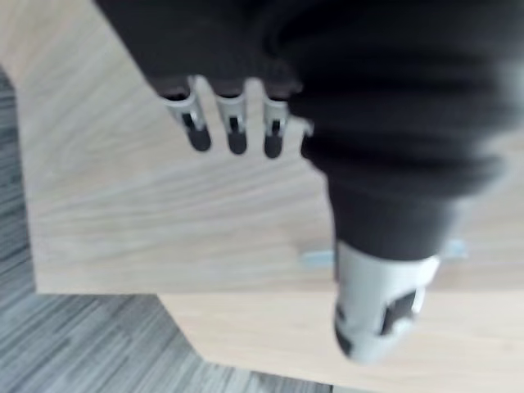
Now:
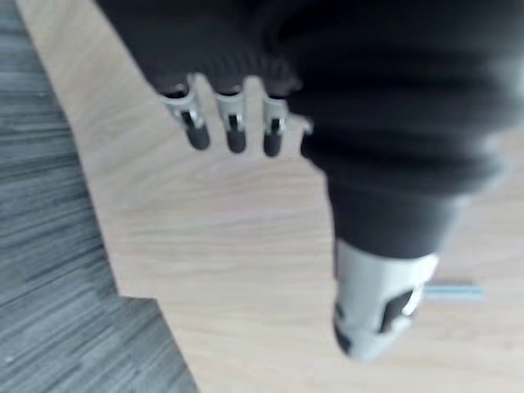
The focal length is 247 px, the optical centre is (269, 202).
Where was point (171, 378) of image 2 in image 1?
[165, 342]
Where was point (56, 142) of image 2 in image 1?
[0, 114]
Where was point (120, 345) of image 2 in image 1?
[108, 317]
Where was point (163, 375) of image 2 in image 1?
[156, 340]
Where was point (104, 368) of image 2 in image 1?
[94, 340]
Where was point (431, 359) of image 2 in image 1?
hidden
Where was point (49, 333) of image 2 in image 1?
[30, 313]
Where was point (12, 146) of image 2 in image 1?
out of view
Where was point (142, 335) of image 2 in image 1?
[129, 306]
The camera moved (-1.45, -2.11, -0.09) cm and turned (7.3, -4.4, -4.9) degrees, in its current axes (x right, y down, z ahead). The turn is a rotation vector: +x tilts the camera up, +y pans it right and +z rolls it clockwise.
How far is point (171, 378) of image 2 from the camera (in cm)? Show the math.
Match in image 1: (165, 342)
Lens distortion: small
Without the rotation = (165, 342) rotated by (-7.3, 4.4, 4.9) degrees = (166, 372)
Shift in y = 372 - 378 = -6 px, too small to triangulate
Estimated depth ≈ 72.6 cm
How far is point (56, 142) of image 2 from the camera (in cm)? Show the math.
Match in image 1: (0, 114)
Lens distortion: small
Without the rotation = (0, 114) rotated by (-7.3, 4.4, 4.9) degrees = (54, 134)
Shift in y = 134 - 142 = -8 px, too small to triangulate
Estimated depth ≈ 58.6 cm
